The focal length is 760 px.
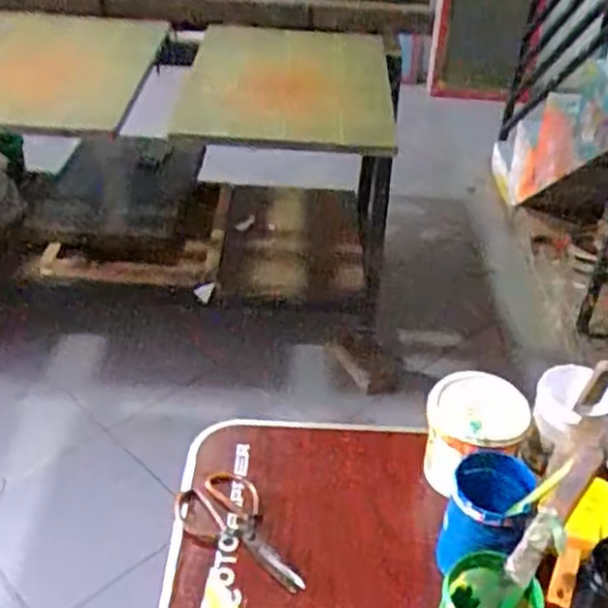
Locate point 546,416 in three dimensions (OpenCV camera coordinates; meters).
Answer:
(0.311, 0.145, 0.969)

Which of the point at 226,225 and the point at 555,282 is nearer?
the point at 226,225

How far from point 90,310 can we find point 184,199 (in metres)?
0.431

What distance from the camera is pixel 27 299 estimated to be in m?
2.188

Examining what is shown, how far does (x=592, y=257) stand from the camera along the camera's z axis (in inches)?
100.82

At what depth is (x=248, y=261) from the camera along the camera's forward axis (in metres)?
2.335

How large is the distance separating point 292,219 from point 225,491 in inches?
58.35

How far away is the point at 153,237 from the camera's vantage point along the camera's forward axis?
2308 mm

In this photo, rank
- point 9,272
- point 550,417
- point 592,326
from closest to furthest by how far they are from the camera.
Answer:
point 550,417, point 9,272, point 592,326

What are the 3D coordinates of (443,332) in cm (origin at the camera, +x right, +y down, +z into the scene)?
(45.1, 9.1, 245.5)

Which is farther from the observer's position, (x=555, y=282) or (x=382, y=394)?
(x=555, y=282)

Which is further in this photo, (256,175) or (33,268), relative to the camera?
(256,175)

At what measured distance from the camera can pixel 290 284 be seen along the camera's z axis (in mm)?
2352

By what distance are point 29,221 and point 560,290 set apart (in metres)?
1.739

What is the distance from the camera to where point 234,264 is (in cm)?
234.5

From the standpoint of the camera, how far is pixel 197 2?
176.1 cm

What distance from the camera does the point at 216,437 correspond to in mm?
1078

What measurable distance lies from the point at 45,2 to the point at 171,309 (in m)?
0.856

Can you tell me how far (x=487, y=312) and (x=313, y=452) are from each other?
4.717 ft

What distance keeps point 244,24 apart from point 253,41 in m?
0.062

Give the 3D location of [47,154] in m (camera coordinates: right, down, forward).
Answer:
(-0.739, -0.428, 2.245)

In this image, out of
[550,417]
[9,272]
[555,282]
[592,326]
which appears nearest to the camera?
[550,417]

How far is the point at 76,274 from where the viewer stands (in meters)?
2.164
